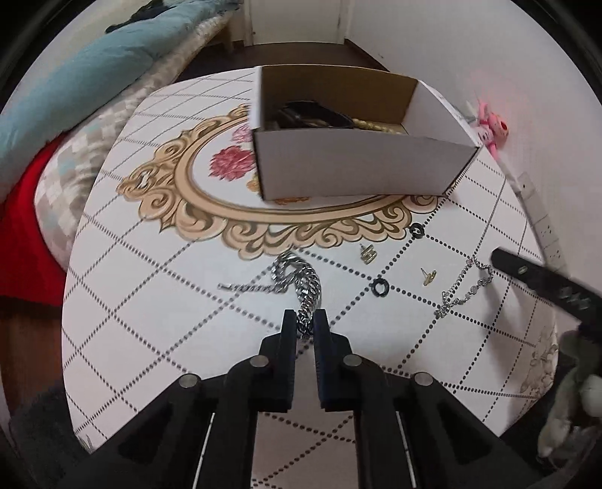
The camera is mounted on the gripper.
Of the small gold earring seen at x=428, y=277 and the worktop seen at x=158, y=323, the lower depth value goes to the worktop.
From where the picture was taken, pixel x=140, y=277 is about 5.9 inches away.
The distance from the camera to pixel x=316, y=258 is 6.4 inches.
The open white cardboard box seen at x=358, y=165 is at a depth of 6.0 inches.
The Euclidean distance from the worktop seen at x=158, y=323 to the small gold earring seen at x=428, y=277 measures 8.1 inches.
